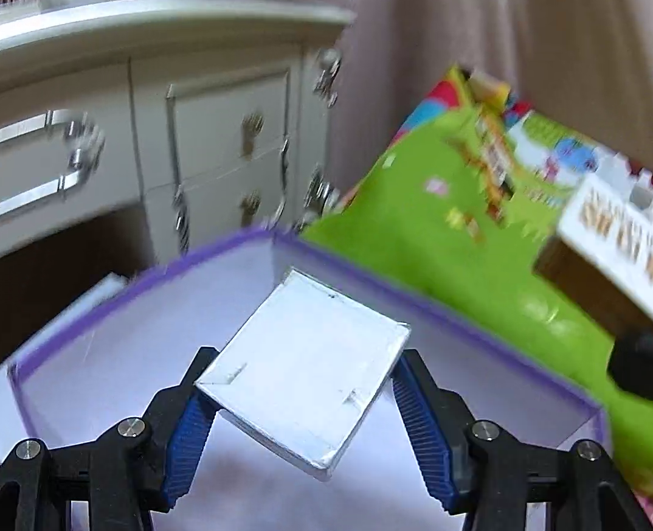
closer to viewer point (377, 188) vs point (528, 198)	Point (377, 188).
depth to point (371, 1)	59 centimeters.
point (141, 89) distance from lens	29 centimeters.
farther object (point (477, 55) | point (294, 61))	Point (477, 55).
